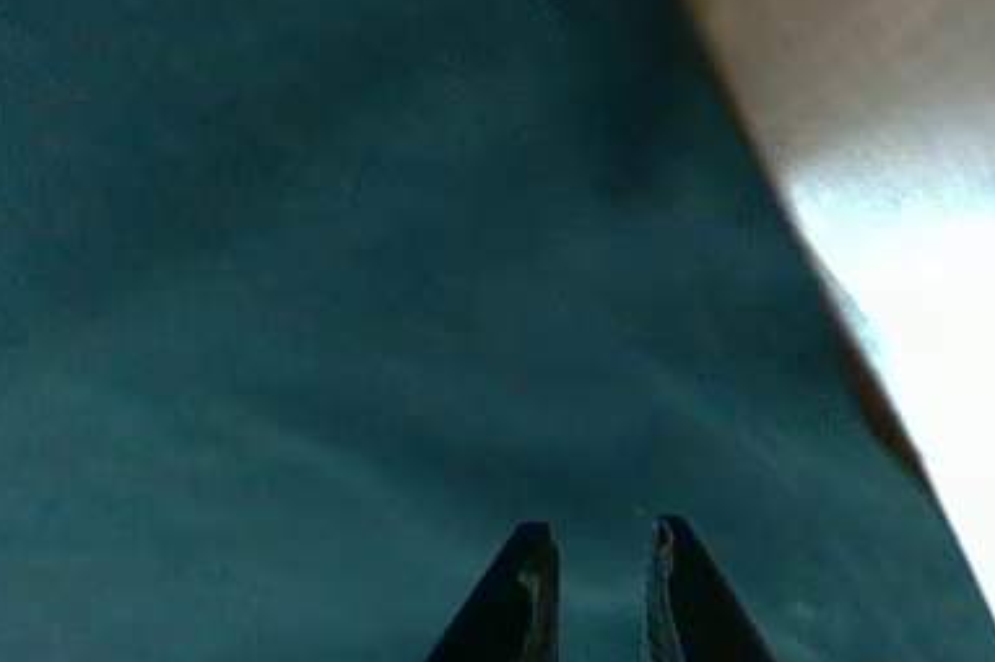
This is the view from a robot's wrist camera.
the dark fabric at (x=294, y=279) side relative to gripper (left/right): left
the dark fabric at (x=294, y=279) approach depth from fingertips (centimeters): 5.8
